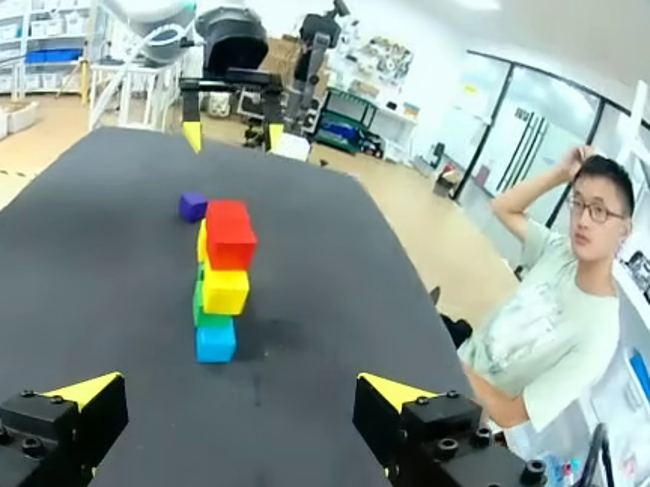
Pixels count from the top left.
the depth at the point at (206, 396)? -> 23.2 centimeters.
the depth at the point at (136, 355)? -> 23.0 centimeters.
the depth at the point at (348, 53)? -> 341.0 centimeters.
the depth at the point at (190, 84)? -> 33.4 centimeters.
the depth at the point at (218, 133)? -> 290.6 centimeters.
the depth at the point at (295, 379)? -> 28.4 centimeters.
